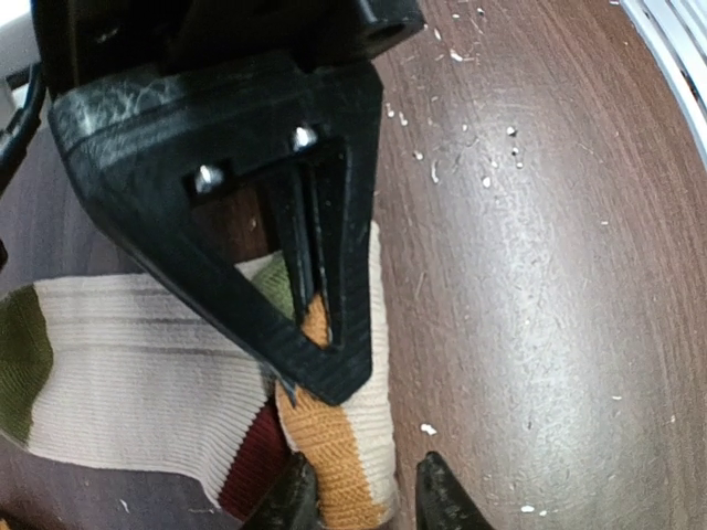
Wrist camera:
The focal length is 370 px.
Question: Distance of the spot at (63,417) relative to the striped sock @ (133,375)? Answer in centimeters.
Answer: around 5.2 centimeters

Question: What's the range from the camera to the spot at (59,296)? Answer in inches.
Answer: around 5.1 inches

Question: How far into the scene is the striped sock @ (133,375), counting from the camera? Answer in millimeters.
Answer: around 122 millimeters

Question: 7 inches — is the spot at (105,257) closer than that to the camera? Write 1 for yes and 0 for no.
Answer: 1

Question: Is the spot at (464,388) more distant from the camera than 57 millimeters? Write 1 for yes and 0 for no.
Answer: 1

